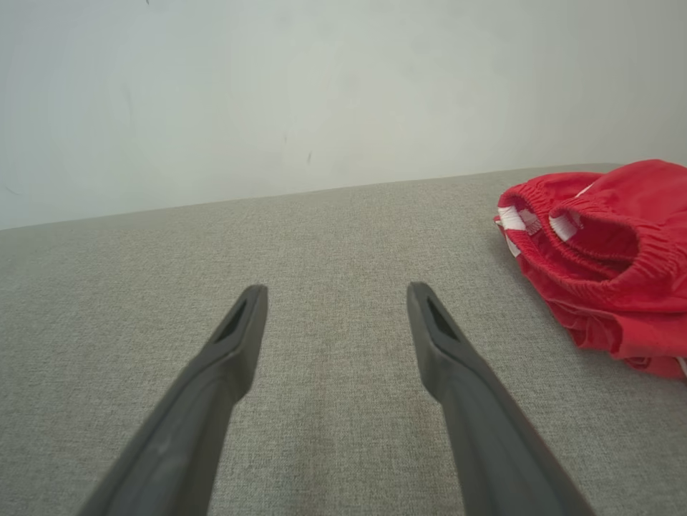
In this image, the depth of the spot at [106, 104] is roughly 51.5 cm.
From the camera's viewpoint, the farther of the spot at [354, 403] and the spot at [235, 249] is the spot at [235, 249].
The z-distance from the camera to the spot at [80, 175] is 58.3 cm.
Of the spot at [671, 365] and the spot at [578, 40], the lower depth value goes to the spot at [671, 365].
The depth at the spot at [370, 108] is 48.8 cm.
